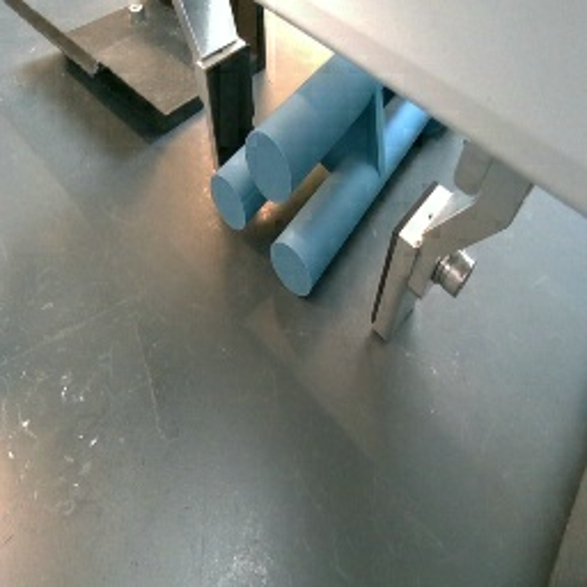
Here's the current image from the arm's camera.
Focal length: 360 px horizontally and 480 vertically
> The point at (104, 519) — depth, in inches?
4.0 inches
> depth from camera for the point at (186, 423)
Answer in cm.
11.4 centimetres
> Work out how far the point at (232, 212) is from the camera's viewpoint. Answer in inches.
5.5 inches
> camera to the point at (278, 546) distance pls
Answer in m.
0.097 metres
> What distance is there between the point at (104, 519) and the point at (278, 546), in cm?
5.0 centimetres
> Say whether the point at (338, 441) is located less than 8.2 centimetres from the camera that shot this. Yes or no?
No
